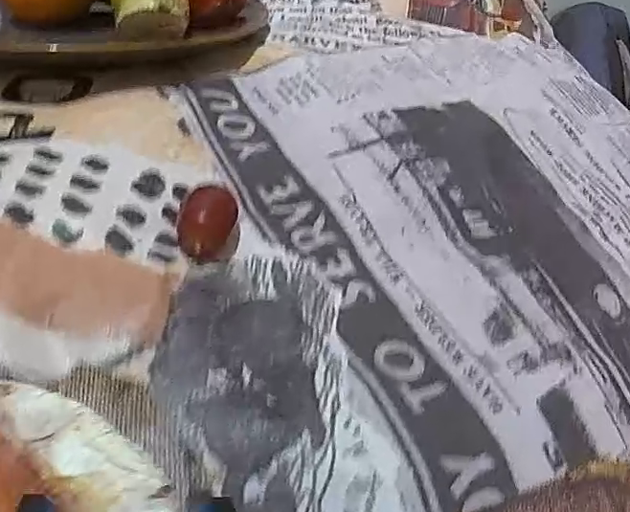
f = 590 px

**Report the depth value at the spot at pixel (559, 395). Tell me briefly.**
The spot at pixel (559, 395) sits about 6.9 inches away.

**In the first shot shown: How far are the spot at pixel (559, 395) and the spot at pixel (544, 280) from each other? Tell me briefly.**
I get 2.0 inches.

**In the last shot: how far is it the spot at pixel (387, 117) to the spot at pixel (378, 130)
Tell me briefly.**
I'd say 0.5 inches.

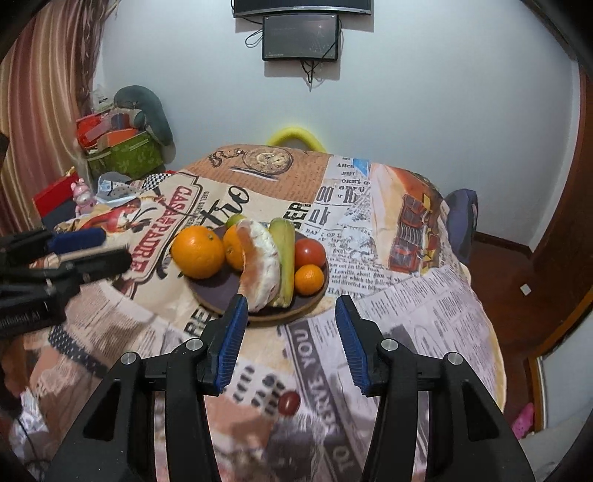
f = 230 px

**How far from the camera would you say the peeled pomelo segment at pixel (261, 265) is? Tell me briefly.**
Depth: 8.8 inches.

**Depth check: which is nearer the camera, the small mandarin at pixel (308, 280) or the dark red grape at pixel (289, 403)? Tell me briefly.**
The dark red grape, it seems.

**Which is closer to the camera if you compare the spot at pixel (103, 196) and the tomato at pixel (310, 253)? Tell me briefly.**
Looks like the tomato at pixel (310, 253).

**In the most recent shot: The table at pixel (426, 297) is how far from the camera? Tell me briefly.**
The table at pixel (426, 297) sits about 10.6 inches away.

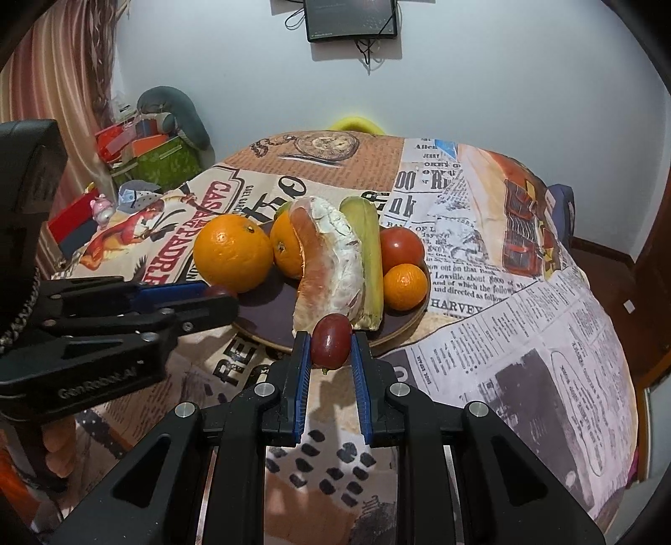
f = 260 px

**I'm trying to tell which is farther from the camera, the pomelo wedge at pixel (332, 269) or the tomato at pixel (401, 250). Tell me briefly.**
The tomato is deeper.

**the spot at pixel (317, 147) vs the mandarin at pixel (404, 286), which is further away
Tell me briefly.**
the spot at pixel (317, 147)

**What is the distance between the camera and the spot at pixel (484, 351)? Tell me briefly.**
6.6 inches.

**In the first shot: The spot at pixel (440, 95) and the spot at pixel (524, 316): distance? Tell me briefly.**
approx 5.1 inches

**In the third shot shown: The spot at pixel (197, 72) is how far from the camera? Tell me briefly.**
Somewhere near 38.9 inches.

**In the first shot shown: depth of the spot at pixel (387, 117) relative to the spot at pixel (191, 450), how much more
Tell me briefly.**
Roughly 4.6 inches farther from the camera.

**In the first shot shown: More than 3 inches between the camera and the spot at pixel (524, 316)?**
yes

